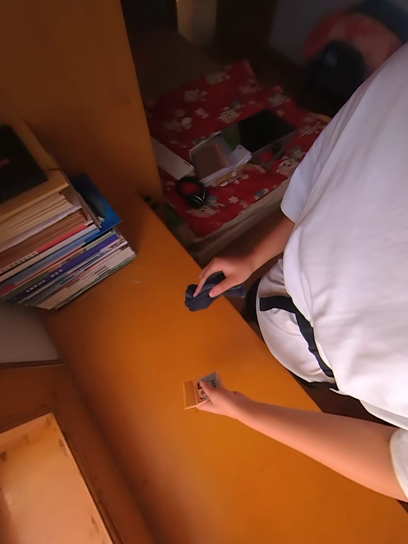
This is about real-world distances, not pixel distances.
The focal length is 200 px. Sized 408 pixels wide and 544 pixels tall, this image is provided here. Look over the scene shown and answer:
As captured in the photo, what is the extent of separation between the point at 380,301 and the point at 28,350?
2.352ft

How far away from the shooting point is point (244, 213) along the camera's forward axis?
1.119m

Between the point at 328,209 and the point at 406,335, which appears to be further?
the point at 328,209

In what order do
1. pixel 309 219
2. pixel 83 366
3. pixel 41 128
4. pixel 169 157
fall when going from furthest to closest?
pixel 169 157 > pixel 83 366 > pixel 41 128 > pixel 309 219

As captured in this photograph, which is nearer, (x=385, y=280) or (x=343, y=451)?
(x=385, y=280)

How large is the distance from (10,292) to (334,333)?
64.4 centimetres

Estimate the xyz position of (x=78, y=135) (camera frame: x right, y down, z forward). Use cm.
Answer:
(-31.3, -34.1, 51.0)

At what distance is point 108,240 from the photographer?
53.3 cm

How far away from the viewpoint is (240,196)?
111.3 cm

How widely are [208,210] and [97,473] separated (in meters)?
1.012

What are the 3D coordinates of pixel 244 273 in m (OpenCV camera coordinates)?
(0.082, 0.002, 0.416)

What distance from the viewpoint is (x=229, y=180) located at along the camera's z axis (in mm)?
1131

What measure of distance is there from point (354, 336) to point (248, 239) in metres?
1.332

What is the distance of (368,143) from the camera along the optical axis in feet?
0.684

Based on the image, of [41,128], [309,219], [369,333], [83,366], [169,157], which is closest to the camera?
[369,333]

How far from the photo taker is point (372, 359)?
217 mm

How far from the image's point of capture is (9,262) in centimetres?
44.5

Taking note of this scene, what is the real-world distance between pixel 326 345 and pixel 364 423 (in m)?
0.170

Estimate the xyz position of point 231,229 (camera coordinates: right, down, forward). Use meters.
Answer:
(0.165, -0.249, 1.206)

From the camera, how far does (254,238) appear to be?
5.054 ft

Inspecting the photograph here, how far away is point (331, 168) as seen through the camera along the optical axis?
10.07 inches

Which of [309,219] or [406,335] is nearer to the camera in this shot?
[406,335]

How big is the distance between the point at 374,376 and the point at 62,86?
627mm
